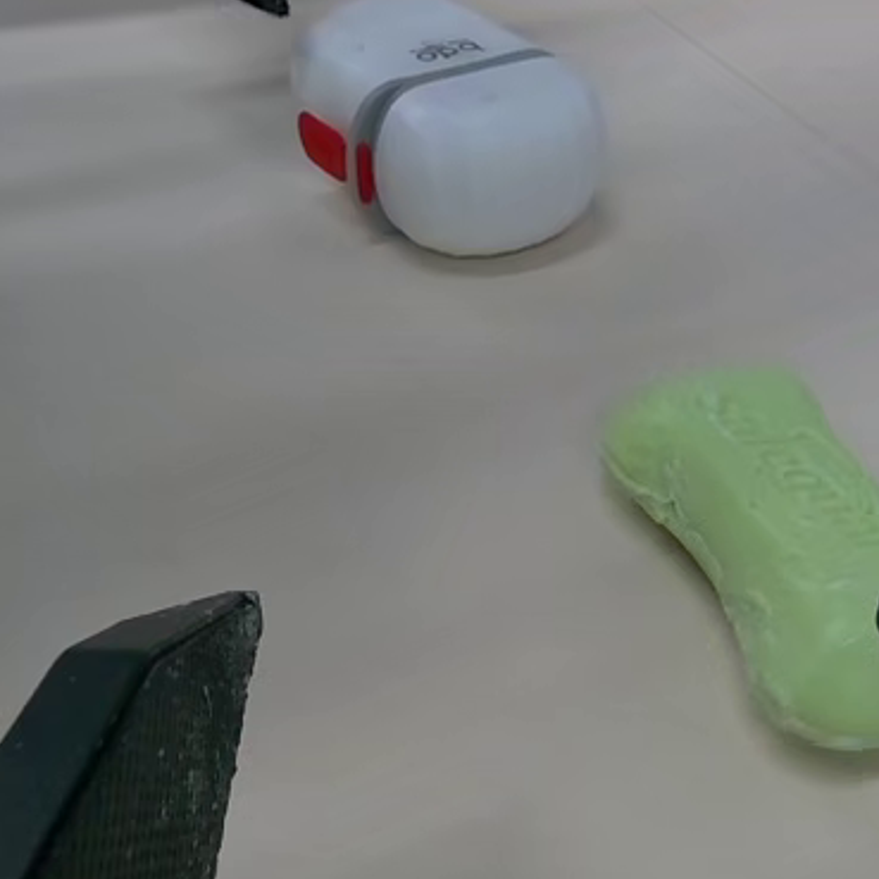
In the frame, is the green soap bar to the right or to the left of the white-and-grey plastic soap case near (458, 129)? right
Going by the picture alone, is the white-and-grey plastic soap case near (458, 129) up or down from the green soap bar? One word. up
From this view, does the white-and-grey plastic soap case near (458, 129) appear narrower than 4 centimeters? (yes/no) no
